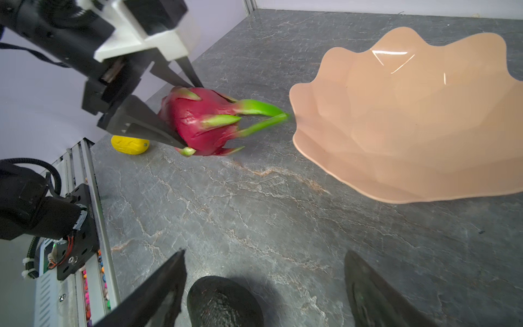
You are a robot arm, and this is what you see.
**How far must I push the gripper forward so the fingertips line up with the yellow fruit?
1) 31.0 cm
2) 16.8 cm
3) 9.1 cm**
1)

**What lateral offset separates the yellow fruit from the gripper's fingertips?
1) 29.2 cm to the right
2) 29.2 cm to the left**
2)

